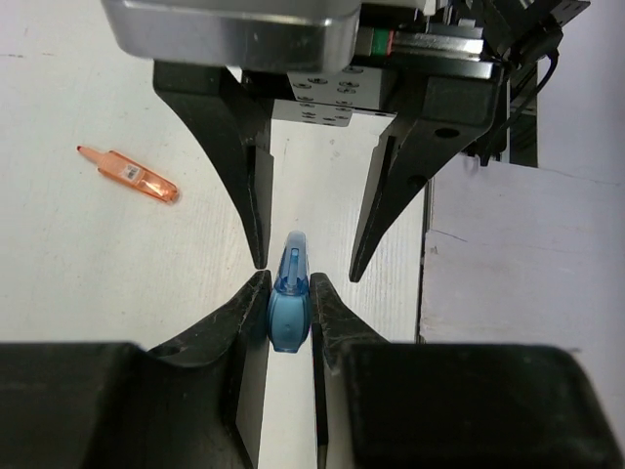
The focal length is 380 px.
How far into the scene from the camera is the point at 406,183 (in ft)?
0.482

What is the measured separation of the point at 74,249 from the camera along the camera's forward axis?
0.385 meters

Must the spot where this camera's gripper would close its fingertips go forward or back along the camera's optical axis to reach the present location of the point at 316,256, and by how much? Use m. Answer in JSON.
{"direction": "forward", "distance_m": 0.249}

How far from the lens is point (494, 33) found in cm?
34.3

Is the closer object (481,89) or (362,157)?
(481,89)

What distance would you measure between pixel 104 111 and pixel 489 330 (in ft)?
1.548

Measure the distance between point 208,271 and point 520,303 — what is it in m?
0.329

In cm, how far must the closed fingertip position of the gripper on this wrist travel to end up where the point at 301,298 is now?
2.9

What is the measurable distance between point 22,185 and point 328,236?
1.059ft

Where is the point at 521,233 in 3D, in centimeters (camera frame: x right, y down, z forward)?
(23.8, -0.6, 41.8)

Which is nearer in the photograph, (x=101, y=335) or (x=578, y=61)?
(x=101, y=335)

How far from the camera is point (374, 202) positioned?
16.0 centimetres

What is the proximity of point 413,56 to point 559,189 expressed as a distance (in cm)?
41.7

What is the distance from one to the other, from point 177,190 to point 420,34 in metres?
0.332

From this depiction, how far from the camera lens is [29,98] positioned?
0.412 meters

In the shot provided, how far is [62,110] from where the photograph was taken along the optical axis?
1.351 feet

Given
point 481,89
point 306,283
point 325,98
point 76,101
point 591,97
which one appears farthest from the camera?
point 591,97

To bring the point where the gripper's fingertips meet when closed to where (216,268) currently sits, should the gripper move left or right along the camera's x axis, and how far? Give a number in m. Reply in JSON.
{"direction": "left", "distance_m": 0.085}

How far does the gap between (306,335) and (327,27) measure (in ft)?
0.198

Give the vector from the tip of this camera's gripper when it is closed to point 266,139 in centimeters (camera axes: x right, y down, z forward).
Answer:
(-1.3, -6.3, 3.1)

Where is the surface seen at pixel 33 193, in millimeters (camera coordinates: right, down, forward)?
(-281, -46, 393)

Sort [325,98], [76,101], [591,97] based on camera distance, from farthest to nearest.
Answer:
[591,97]
[76,101]
[325,98]

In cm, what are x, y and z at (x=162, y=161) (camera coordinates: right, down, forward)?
(-15.2, -8.1, 40.8)

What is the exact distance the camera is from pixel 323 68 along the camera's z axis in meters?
0.070

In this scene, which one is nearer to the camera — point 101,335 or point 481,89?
point 481,89

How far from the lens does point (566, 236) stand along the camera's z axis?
0.422 m

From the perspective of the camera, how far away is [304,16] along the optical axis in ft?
0.199
